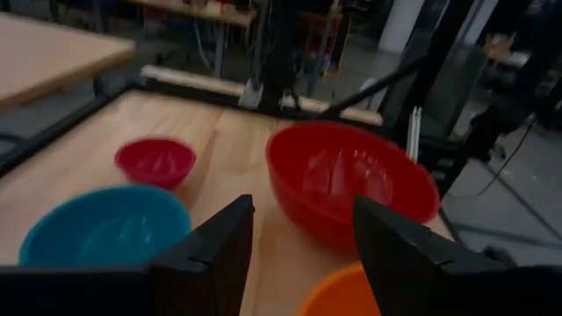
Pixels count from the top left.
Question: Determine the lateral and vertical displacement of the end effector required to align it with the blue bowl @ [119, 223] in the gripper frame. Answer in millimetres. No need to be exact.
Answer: 218 millimetres left, then 141 millimetres down.

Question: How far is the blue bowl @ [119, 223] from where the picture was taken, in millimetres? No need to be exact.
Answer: 358 millimetres.

